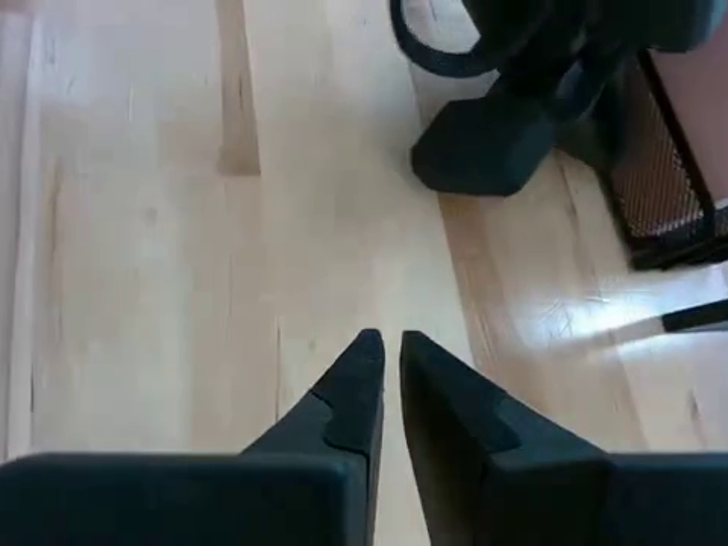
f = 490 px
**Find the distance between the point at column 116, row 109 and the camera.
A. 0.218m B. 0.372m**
A

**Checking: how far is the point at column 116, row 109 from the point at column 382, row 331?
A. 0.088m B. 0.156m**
B

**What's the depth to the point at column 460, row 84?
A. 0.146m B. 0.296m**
B

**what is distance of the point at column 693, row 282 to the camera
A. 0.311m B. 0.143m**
A

